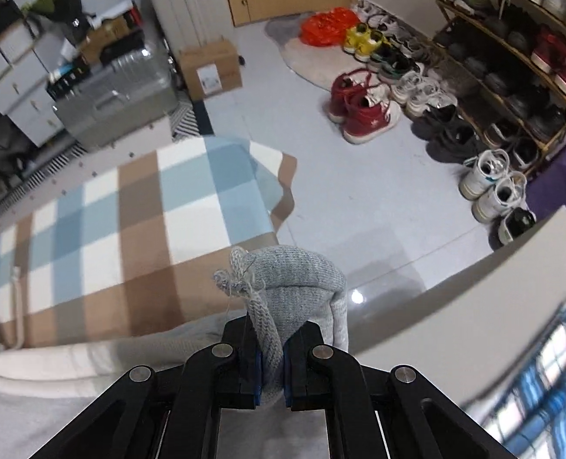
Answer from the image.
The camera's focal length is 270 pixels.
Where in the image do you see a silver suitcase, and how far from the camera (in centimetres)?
117,100, 72.6 centimeters
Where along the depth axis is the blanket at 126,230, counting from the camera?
Approximately 25.9 centimeters.
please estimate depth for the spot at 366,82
Approximately 71.0 centimeters.
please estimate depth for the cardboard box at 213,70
Approximately 83.1 centimeters.
